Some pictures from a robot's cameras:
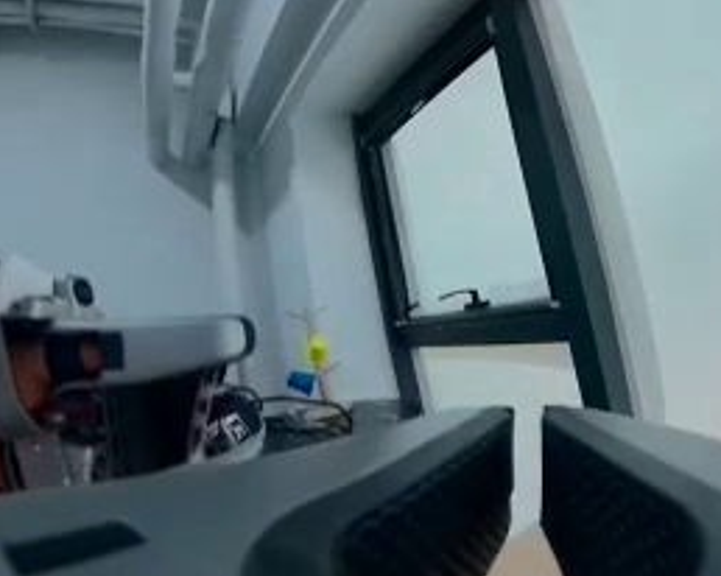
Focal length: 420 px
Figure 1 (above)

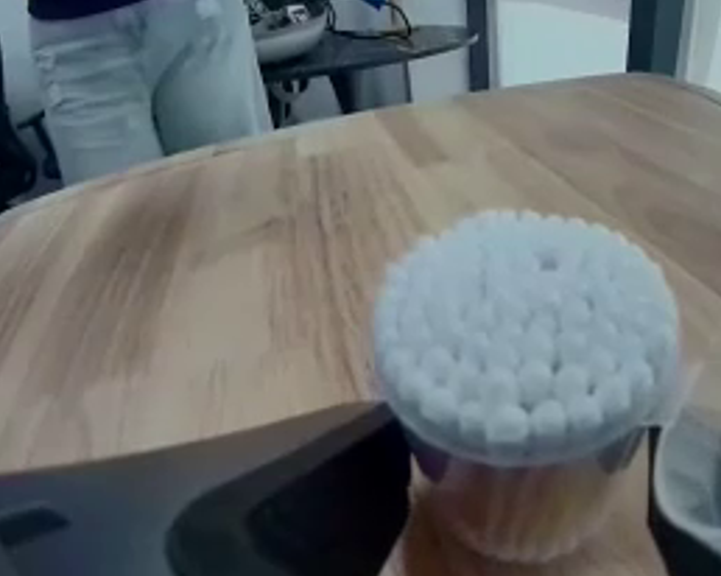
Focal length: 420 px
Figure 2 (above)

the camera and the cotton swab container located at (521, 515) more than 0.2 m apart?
No
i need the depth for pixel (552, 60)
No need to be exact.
Pixel (552, 60) sits about 1.1 m away.
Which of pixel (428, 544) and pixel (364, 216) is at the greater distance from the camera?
The farther one is pixel (364, 216).
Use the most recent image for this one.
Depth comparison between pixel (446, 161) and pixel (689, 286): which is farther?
The more distant is pixel (446, 161).
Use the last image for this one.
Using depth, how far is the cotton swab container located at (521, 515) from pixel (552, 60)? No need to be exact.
Just about 1.3 m.
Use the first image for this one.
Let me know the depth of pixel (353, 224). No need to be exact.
Pixel (353, 224) sits about 1.6 m away.
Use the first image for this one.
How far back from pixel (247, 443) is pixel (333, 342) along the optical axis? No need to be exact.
Around 0.6 m, I think.
